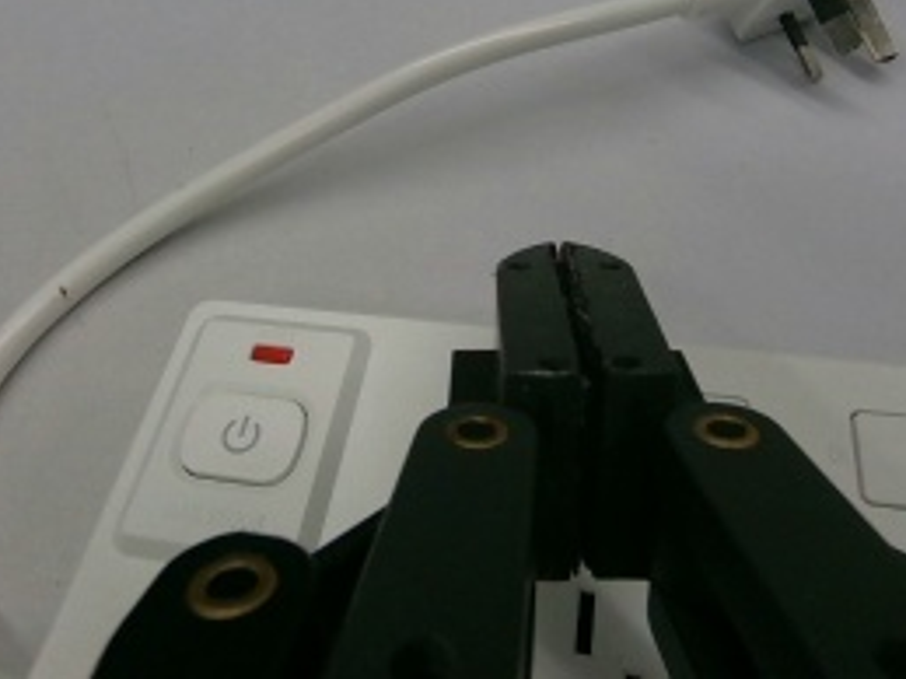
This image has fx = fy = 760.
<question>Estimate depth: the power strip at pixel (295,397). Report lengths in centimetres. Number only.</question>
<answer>11.4</answer>
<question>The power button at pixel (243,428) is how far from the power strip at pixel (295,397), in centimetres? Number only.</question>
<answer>0.9</answer>
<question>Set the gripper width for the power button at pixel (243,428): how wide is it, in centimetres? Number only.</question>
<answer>1.7</answer>
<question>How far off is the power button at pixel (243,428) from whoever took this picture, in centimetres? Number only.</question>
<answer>11.1</answer>
